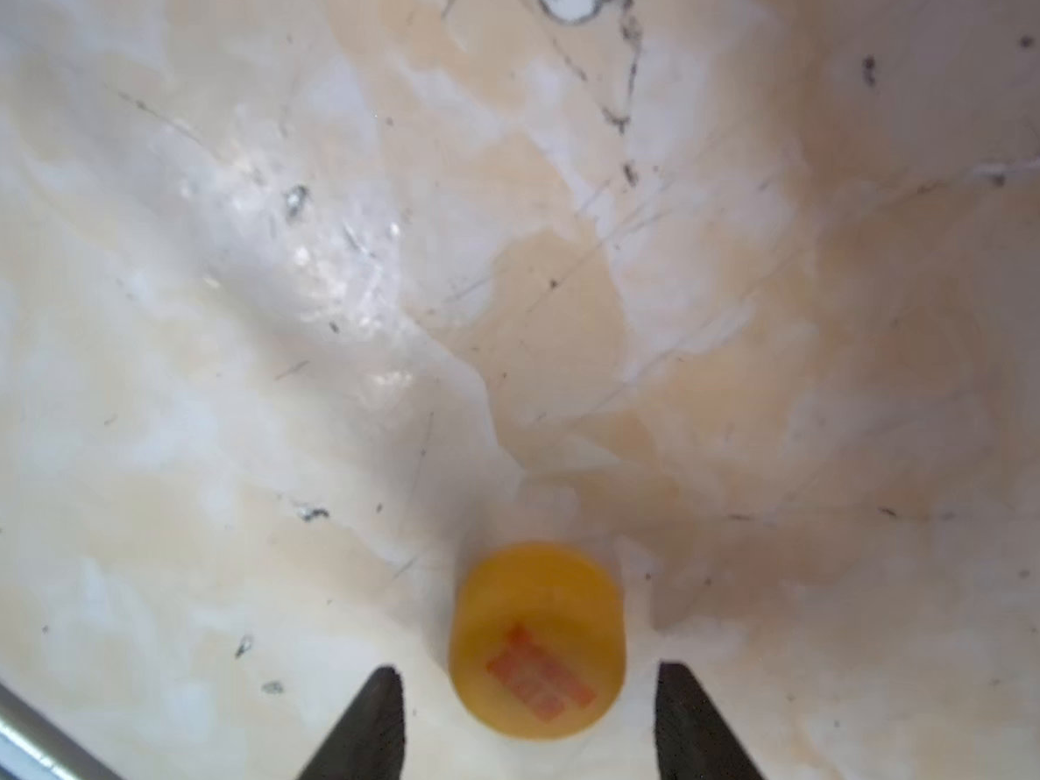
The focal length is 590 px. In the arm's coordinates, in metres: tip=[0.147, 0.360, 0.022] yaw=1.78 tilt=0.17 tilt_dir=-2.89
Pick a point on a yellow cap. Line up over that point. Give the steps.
Yellow cap: at (574, 677)
Where the gripper would land: (534, 646)
Offset right in the picture: about 0.006 m
Offset up in the picture: about 0.009 m, after correcting for the viewing angle (in raw pixels, the point is below the landing spot)
Picture right, in the arm's axes = (cos(yaw), sin(yaw)) = (cos(1.78), sin(1.78)) = (-0.208, 0.978)
Picture up, in the arm's axes = (-sin(yaw), cos(yaw)) = (-0.978, -0.208)
Move = offset right * picture right + offset up * picture up = 0.006 * (-0.208, 0.978) + 0.009 * (-0.978, -0.208) = (-0.010, 0.004) m
Target = tip + move = (0.147, 0.360) + (-0.010, 0.004) = (0.137, 0.364) m
Length of the move = sqrt((-0.010)^2 + 0.004^2) = 0.011 m
Lined up before the move (within 0.02 m)? 0.011 < 0.02, so yes
